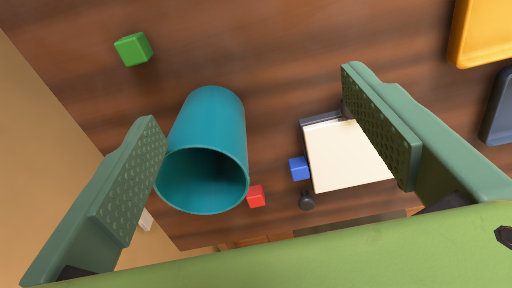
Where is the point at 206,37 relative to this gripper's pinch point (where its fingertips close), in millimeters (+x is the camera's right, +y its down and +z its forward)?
(-37, -70, 73)

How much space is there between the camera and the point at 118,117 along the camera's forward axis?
0.853ft

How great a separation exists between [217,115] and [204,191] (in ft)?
0.218

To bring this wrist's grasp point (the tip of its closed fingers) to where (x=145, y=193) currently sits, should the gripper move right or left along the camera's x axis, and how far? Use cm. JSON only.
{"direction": "left", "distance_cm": 4.7}

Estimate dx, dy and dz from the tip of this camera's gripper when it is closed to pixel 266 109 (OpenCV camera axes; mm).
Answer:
(16, -15, 116)

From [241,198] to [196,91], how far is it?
0.358 feet

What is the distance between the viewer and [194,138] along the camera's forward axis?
0.167 meters

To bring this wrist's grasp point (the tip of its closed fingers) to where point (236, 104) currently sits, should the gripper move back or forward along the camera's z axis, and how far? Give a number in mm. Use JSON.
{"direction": "forward", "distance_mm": 88}

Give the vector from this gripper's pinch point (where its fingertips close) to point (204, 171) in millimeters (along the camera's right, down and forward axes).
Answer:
(-42, 45, 90)

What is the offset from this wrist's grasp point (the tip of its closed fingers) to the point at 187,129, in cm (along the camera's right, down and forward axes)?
(-4.3, 1.0, 3.3)

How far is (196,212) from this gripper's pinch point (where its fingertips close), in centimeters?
10.0

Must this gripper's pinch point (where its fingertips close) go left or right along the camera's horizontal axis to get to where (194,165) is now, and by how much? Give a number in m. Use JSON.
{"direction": "left", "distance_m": 0.051}

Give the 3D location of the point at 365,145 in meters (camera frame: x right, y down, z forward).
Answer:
(0.114, 0.002, 0.268)

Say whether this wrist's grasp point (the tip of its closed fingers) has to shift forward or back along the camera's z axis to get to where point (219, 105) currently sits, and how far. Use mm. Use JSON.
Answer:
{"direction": "forward", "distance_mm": 66}

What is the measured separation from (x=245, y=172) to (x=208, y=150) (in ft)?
0.306

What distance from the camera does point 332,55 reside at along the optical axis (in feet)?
0.758

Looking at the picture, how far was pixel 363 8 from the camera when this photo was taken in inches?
8.24

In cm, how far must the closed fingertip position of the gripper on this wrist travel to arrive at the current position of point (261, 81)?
10.6

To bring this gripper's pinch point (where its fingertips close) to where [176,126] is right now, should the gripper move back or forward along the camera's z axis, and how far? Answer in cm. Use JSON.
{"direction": "forward", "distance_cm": 4.7}

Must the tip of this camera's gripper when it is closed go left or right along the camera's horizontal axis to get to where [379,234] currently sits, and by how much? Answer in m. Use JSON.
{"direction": "right", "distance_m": 0.026}
